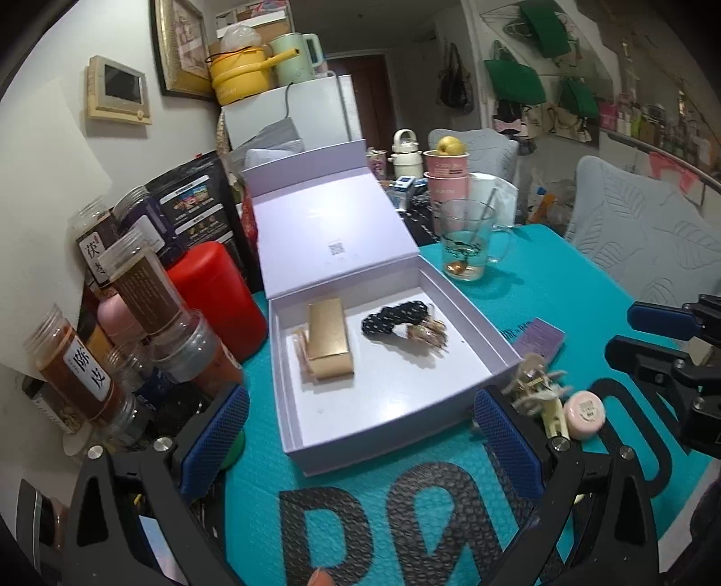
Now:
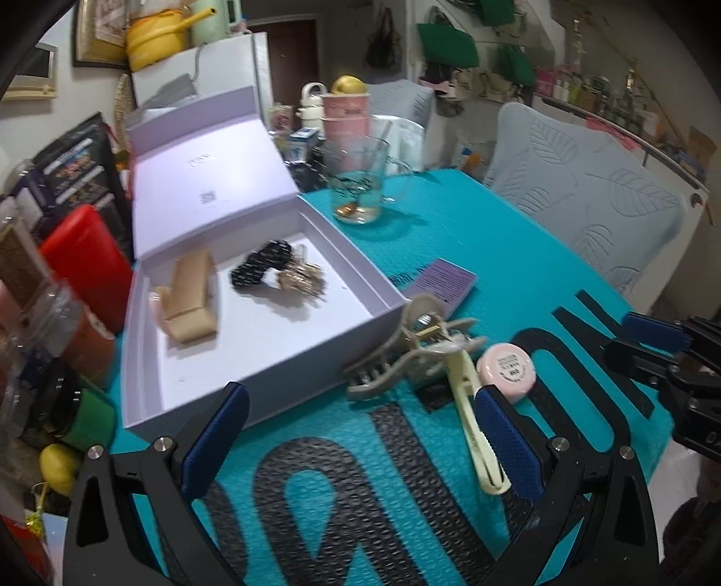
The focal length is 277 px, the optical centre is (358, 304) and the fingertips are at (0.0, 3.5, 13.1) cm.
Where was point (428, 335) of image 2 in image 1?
[535, 385]
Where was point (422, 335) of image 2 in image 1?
[531, 385]
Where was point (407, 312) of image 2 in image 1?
[521, 368]
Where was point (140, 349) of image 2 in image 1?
[283, 384]
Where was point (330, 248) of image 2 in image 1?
[451, 306]
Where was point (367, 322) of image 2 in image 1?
[492, 376]
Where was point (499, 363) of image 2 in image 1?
[580, 406]
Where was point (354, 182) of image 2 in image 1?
[466, 245]
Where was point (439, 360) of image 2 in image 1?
[538, 404]
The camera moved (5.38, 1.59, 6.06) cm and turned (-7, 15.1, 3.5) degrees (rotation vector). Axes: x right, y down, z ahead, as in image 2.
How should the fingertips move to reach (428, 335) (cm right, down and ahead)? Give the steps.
In image 1: (535, 385)
Lens distortion: too large to triangulate
Depth by eye ≈ 18.0 cm
Right of the camera ≈ 4.7 cm
Down from the camera ≈ 2.0 cm
Offset = (right, down, depth) - fingertips = (4.7, 2.0, 18.0) - (0.0, 3.5, 13.1) = (4.7, -1.5, 4.9) cm
Between the fingers? no
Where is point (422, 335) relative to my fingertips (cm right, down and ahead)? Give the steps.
In image 1: (531, 385)
Lens distortion: too large to triangulate
Depth by eye ≈ 17.9 cm
Right of the camera = (x - centre x) · depth / focal length = (422 - 358) · 17.9 / 277 = 4.1 cm
Down from the camera = (y - centre y) · depth / focal length = (335 - 304) · 17.9 / 277 = 2.0 cm
Offset = (right, down, depth) - fingertips = (4.1, 2.0, 17.9) - (0.0, 3.5, 13.1) = (4.1, -1.5, 4.8) cm
Between the fingers? no
